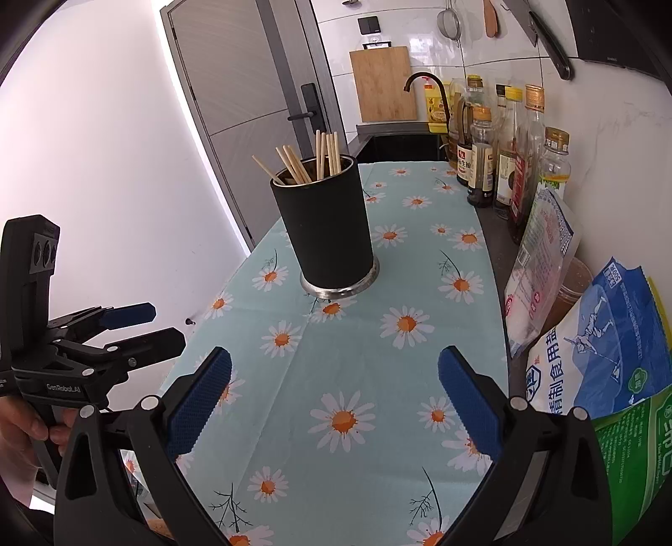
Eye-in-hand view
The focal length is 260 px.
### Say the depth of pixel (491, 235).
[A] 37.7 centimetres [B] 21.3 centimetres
[A]

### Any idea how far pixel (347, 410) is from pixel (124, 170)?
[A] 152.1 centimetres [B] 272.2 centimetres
[A]

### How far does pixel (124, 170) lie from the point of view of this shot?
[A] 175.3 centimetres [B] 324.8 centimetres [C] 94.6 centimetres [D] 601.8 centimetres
[C]

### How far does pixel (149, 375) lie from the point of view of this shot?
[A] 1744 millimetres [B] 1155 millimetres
[B]

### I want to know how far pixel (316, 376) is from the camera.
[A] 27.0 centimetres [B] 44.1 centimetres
[A]

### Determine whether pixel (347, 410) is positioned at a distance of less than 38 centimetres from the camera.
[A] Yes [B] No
[A]

